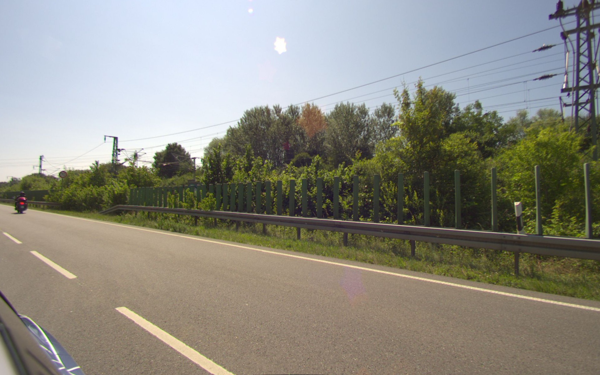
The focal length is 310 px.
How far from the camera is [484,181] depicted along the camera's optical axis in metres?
10.6

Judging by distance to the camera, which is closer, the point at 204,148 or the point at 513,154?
the point at 513,154

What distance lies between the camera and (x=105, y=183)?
30126 millimetres

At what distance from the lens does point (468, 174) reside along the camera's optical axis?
10.1m

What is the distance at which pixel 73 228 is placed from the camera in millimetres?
13841

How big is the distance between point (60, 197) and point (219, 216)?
22.9m

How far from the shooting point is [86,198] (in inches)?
1085

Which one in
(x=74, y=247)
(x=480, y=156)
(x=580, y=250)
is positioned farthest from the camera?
(x=480, y=156)

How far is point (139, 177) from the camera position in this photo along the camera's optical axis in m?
27.4

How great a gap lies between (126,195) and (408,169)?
72.4 feet

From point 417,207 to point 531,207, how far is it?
9.82 feet

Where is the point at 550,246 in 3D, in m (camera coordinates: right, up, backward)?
(4.18, -0.96, -5.12)

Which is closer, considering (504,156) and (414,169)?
(504,156)

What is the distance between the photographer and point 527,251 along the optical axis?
17.5 feet

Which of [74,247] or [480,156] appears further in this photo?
[480,156]

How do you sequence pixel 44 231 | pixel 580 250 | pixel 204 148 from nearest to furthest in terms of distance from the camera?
1. pixel 580 250
2. pixel 44 231
3. pixel 204 148

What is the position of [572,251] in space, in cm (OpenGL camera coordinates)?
(435, -99, -490)

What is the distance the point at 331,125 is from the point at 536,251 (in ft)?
161

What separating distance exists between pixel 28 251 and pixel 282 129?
47.7 m

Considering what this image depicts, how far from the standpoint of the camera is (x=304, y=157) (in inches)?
1931

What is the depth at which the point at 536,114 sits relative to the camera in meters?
56.7

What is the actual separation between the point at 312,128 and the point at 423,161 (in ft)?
142

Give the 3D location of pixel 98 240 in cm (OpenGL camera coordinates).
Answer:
(-640, -170, -1014)
